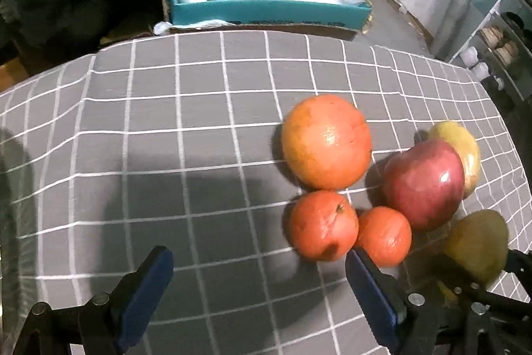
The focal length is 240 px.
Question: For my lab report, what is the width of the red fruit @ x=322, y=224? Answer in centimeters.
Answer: ~4.3 centimeters.

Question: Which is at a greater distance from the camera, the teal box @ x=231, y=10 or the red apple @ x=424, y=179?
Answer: The teal box.

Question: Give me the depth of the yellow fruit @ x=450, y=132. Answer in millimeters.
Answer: ~176 millimeters.

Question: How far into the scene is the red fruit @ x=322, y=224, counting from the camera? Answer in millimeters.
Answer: ~135 millimeters.

